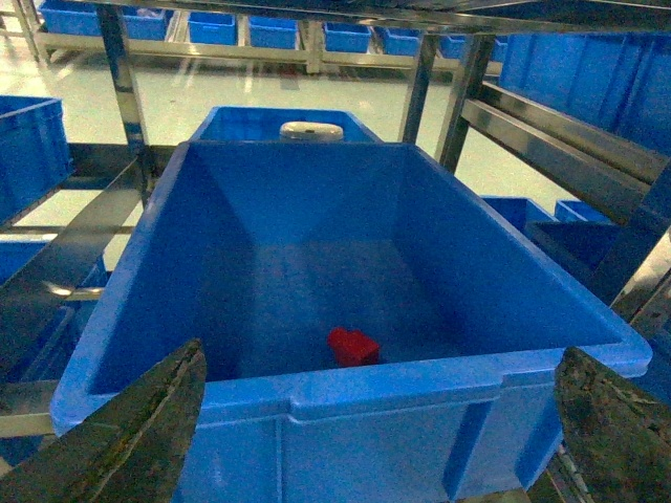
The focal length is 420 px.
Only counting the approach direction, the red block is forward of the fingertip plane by 27.7 centimetres.
